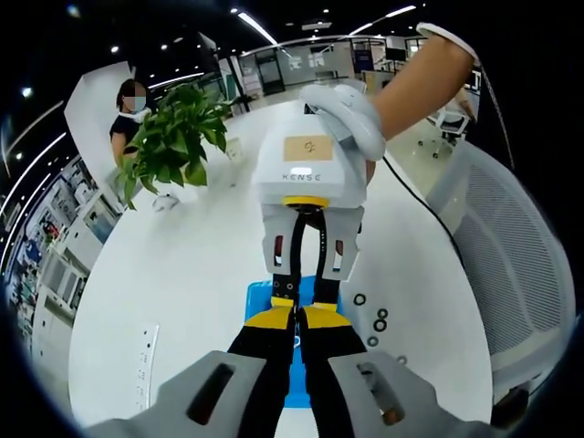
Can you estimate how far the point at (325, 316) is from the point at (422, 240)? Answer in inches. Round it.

Around 11 in.

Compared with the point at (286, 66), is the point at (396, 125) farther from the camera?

No.

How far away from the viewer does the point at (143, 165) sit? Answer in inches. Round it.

Around 14 in.

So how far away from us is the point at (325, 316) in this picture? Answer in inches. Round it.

Around 4 in.

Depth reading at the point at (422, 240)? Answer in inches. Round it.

Around 11 in.

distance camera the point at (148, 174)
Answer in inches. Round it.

Around 15 in.

